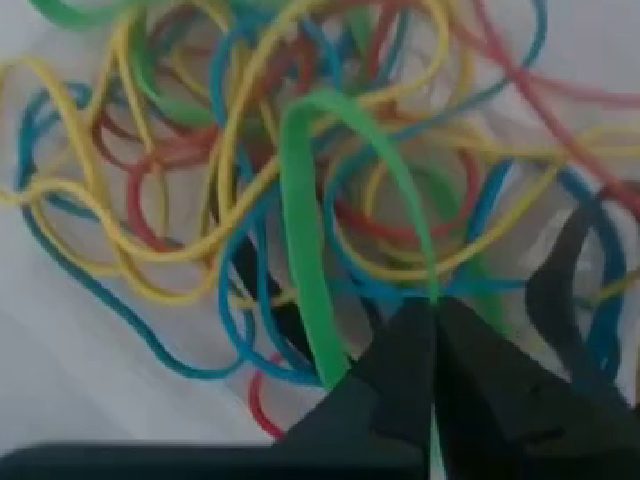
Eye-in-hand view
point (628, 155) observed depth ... 0.131 metres
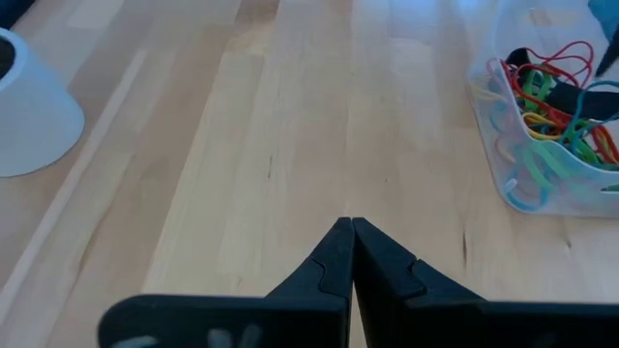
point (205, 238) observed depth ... 0.239 metres
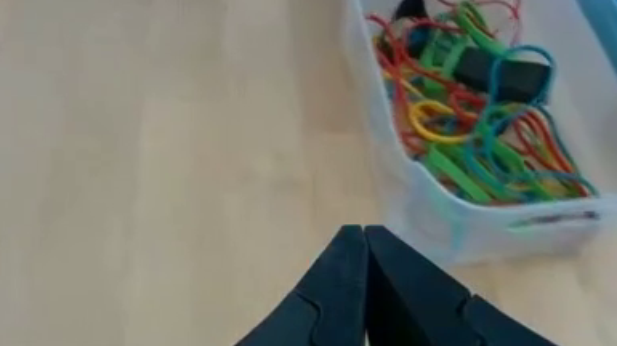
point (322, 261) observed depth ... 0.087 metres
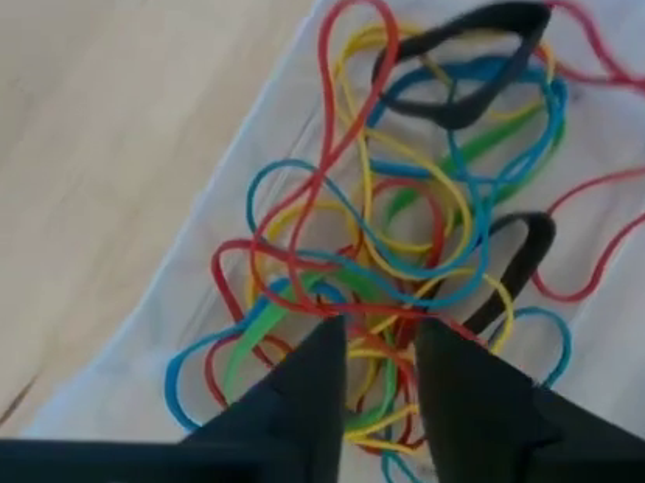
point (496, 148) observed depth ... 0.170 metres
